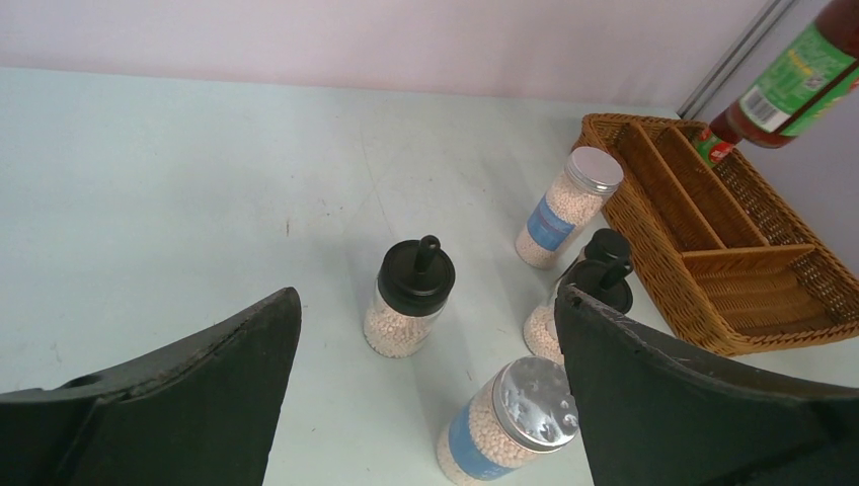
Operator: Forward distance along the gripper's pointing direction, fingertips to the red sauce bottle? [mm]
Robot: 189 mm.
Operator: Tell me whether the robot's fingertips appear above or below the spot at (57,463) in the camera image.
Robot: Above.
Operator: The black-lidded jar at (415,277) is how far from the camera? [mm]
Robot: 344 mm.
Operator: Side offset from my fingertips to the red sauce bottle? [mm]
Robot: Right: 257 mm.
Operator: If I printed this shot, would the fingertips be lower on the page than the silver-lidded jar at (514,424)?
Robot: No.
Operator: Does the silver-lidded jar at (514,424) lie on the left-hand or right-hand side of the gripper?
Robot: Right.
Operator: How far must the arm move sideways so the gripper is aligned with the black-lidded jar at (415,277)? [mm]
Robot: Left: 10 mm.
